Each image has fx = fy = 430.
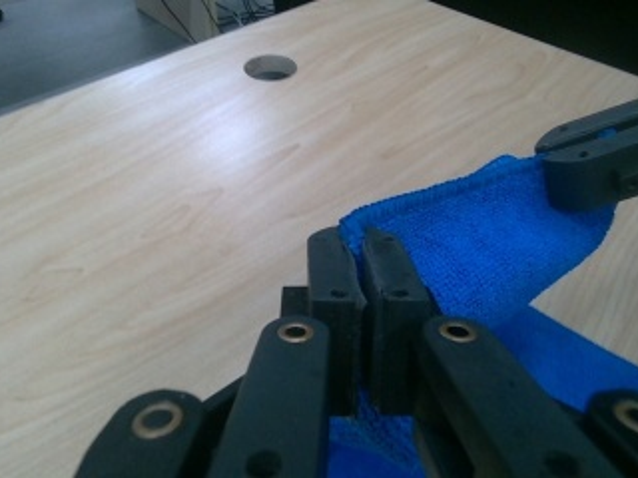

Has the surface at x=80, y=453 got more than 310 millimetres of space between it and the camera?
no
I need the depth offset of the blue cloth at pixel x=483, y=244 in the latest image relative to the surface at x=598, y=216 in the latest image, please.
-27 millimetres
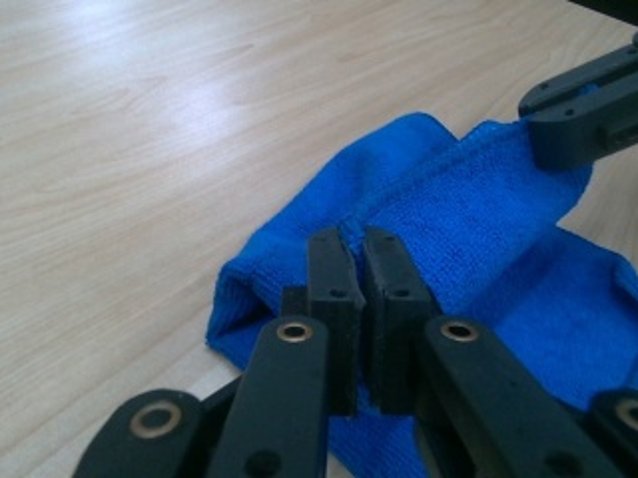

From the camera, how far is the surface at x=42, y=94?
245 millimetres
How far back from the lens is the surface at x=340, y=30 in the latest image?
337 millimetres
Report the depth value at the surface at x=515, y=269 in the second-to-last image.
132 millimetres
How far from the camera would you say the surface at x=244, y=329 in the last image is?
157 millimetres
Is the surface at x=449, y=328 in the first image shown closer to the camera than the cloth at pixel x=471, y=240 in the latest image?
yes
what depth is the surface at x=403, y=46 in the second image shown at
331 millimetres
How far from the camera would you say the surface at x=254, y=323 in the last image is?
160 millimetres
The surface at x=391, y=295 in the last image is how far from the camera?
78 millimetres
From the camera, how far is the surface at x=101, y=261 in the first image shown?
246 millimetres
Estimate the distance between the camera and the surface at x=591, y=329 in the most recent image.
172 millimetres
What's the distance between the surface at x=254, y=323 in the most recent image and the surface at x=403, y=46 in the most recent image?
262 millimetres
